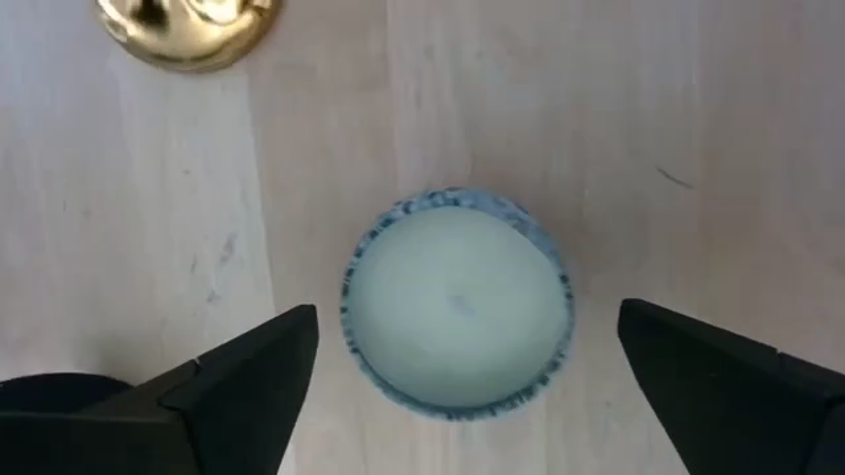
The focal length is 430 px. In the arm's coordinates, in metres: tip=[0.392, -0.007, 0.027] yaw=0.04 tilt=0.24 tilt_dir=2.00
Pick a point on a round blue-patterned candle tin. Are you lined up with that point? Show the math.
Round blue-patterned candle tin: pixel (458, 310)
Going straight down, the gripper lands at: (465, 314)
Error right in the image ~ -0.002 m
Error up in the image ~ 0.001 m
Image right, in the arm's axes = (cos(yaw), sin(yaw)) = (cos(0.04), sin(0.04)) = (0.999, 0.040)
Image up, in the arm's axes = (-sin(yaw), cos(yaw)) = (-0.040, 0.999)
Move = error right * image right + error up * image up = -0.002 * (0.999, 0.040) + 0.001 * (-0.040, 0.999) = (-0.002, 0.001) m
New position = tip + move = (0.392, -0.007) + (-0.002, 0.001) = (0.390, -0.006) m
Distance to move = sqrt((-0.002)**2 + 0.001**2) = 0.002 m
Lined up (within 0.02 m)? 0.002 < 0.02, so yes
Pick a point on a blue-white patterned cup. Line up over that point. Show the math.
Blue-white patterned cup: pixel (403, 387)
Going straight down, the gripper lands at: (465, 314)
Error right in the image ~ -0.016 m
Error up in the image ~ -0.020 m
Image right, in the arm's axes = (cos(yaw), sin(yaw)) = (cos(0.04), sin(0.04)) = (0.999, 0.040)
Image up, in the arm's axes = (-sin(yaw), cos(yaw)) = (-0.040, 0.999)
Move = error right * image right + error up * image up = -0.016 * (0.999, 0.040) + (-0.020) * (-0.040, 0.999) = (-0.015, -0.021) m
New position = tip + move = (0.392, -0.007) + (-0.015, -0.021) = (0.377, -0.028) m
Distance to move = sqrt((-0.015)**2 + (-0.021)**2) = 0.026 m
Already lined up (within 0.02 m)? 0.026 >= 0.02, so no
